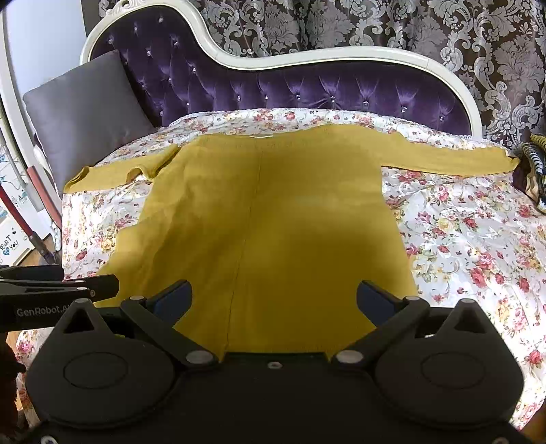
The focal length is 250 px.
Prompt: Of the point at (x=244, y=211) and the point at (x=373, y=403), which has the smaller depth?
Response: The point at (x=373, y=403)

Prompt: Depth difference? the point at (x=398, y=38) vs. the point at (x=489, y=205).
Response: ~17.4 cm

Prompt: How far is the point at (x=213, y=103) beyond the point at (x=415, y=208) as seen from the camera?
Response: ~45.0 cm

